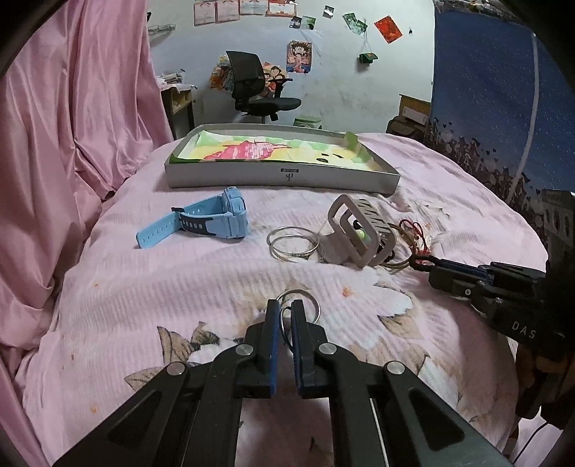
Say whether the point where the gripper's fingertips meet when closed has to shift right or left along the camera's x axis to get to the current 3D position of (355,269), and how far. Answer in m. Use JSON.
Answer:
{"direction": "right", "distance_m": 0.055}

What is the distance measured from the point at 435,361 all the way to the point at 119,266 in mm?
242

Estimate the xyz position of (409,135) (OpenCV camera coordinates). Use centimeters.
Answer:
(88.8, -82.0, 123.8)

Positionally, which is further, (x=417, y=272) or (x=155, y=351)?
(x=417, y=272)

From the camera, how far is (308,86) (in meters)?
1.767

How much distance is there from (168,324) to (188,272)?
3.7 cm

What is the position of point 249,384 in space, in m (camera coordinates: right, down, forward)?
(-0.011, 0.044, 0.062)

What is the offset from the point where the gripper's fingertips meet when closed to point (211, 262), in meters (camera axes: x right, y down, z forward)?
(-0.049, -0.026, 0.015)

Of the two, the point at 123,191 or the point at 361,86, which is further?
the point at 361,86

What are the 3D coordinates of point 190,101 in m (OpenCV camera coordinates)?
(-0.808, -1.279, 1.465)

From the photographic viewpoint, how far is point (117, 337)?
4.12 inches

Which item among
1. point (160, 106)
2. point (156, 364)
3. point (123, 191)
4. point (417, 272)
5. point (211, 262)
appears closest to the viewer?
point (156, 364)

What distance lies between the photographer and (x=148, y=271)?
0.146m

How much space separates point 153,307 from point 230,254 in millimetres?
71

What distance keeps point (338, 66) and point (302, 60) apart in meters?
0.398

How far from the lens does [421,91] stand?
1.931m

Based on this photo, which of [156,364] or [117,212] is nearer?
[156,364]

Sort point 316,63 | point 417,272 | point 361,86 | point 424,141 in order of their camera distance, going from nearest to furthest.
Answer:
point 417,272
point 424,141
point 316,63
point 361,86

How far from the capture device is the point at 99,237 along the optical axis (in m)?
0.192

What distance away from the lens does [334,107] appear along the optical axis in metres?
1.984

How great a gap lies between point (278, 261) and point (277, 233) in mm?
48

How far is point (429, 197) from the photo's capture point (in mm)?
331

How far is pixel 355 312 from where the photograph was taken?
0.130 metres

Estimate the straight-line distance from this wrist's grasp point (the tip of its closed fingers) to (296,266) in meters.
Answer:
0.034

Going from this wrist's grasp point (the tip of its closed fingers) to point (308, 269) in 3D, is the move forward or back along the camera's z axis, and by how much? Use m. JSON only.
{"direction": "forward", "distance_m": 0.023}

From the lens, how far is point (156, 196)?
0.247 m

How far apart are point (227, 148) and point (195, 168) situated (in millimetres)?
162
